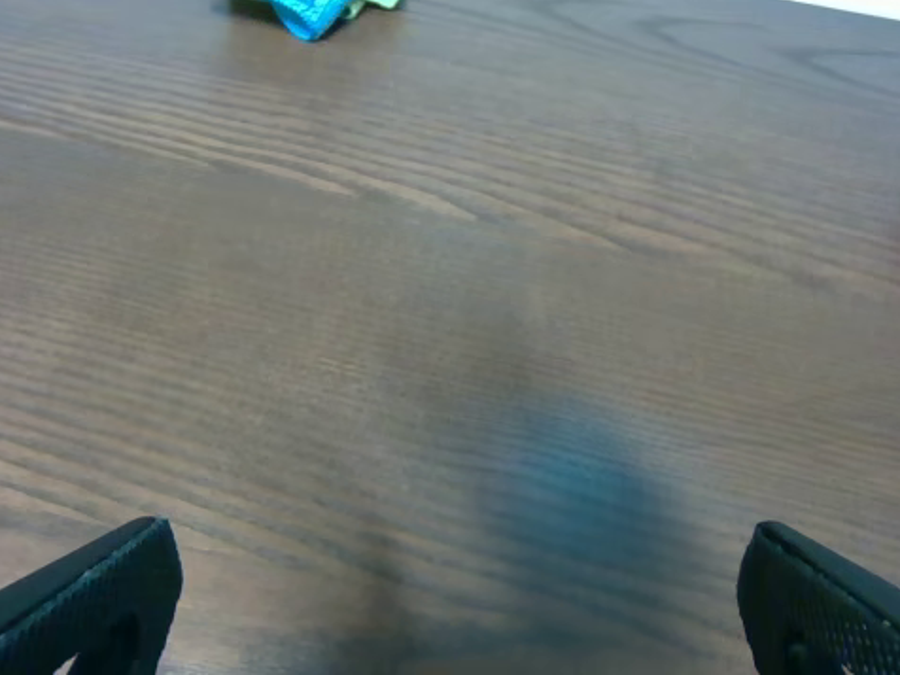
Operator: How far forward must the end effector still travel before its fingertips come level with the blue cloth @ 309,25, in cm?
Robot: ~35.1 centimeters
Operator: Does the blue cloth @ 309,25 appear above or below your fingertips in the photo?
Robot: Above
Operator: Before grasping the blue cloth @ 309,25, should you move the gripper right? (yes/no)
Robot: No
